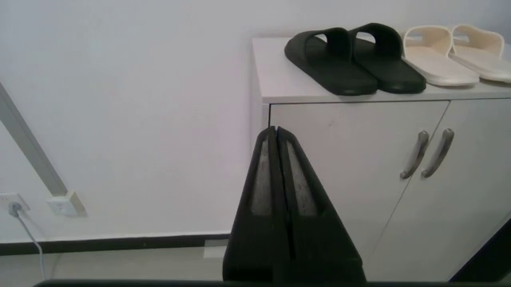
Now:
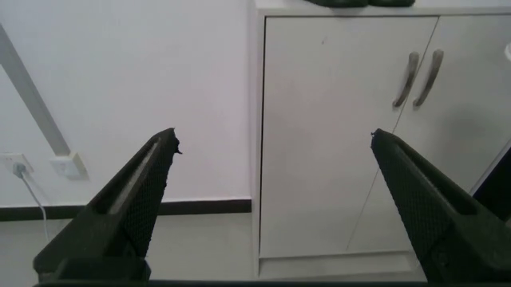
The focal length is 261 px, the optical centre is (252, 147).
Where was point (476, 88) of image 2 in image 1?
[486, 160]
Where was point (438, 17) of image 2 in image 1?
[449, 101]
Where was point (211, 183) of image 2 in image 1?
[211, 220]
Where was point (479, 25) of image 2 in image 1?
[491, 107]
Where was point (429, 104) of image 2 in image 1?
[438, 175]
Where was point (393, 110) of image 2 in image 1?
[400, 181]
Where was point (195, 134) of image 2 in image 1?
[195, 175]
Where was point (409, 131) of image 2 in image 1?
[416, 197]
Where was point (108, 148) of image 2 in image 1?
[106, 188]
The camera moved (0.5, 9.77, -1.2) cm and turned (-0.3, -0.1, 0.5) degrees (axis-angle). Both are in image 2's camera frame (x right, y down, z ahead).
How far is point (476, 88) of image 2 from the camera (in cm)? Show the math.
Same point in image 1: (486, 160)
Lens distortion: too large to triangulate
Estimated depth ~ 36.5 cm
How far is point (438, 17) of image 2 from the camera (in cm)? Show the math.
Same point in image 1: (449, 101)
Lens distortion: small
Corrected for the turn = (449, 101) rotated by (0.3, 0.1, -0.5) degrees = (449, 98)
Disparity in y = 98 - 17 = 81 px
Pixels from centre = 98 - 147 = -49 px
Depth = (focal length * move down - pixels from centre * move ahead) / disparity = (261 * 9.77 - (-49) * (-1.2)) / 81 = (2549.97 - 58.8) / 81 = 2491.17 / 81 = 30.8 cm
